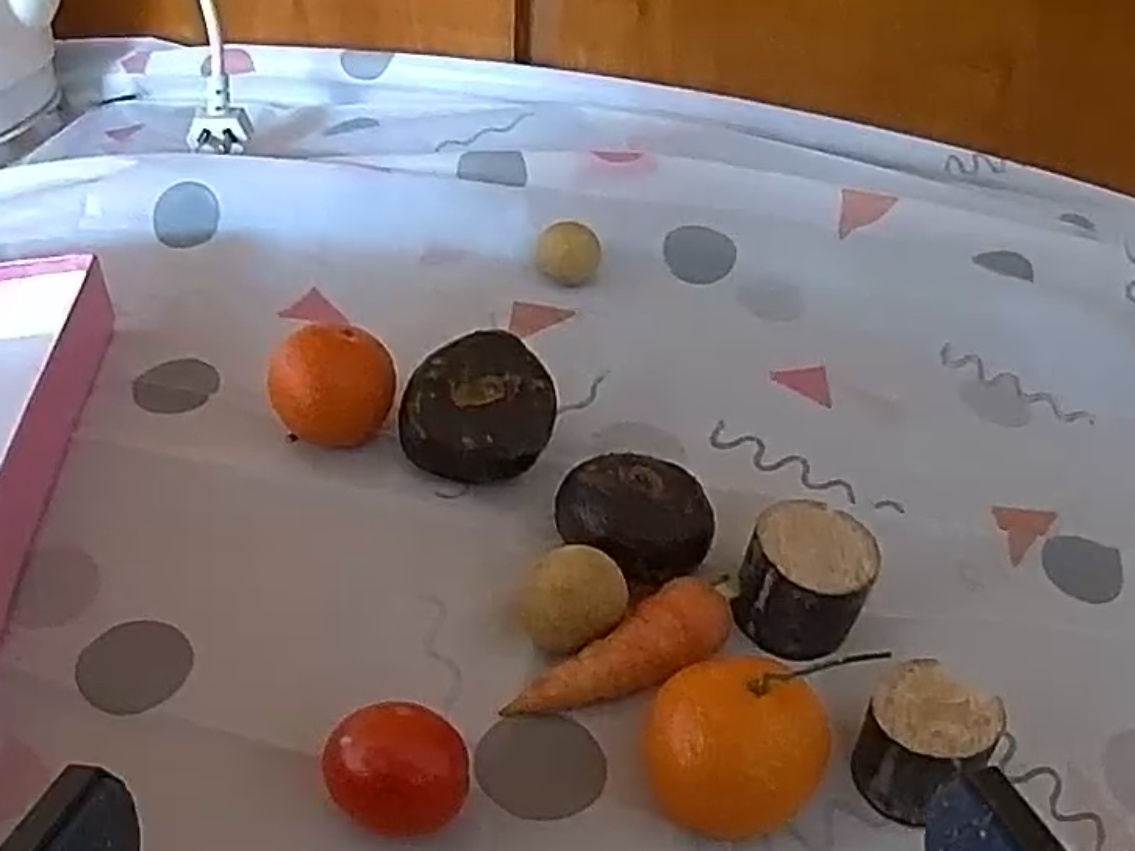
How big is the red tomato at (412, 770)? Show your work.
Real size: about 3.1 cm
Opposite edges: (321, 770), (471, 770)
Size in pixels = 471 - 321 = 150 px
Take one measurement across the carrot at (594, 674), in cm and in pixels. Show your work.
Real size: about 5.8 cm
Opposite edges: (523, 715), (727, 599)
Size in pixels = sqrt((727 - 523)^2 + (715 - 599)^2) = 235 px
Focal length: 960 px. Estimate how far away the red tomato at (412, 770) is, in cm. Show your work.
Depth = focal length * real size / size in pixels = 960 * 3.1 / 150 = 19.8 cm
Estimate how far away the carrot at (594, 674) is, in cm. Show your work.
Depth = focal length * real size / size in pixels = 960 * 5.8 / 235 = 23.7 cm
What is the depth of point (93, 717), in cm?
21.3
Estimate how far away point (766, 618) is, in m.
0.242
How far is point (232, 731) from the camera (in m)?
0.215
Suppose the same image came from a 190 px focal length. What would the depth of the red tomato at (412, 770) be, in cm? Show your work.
Depth = focal length * real size / size in pixels = 190 * 3.1 / 150 = 3.9 cm
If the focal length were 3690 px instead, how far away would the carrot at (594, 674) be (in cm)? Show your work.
Depth = focal length * real size / size in pixels = 3690 * 5.8 / 235 = 91.1 cm
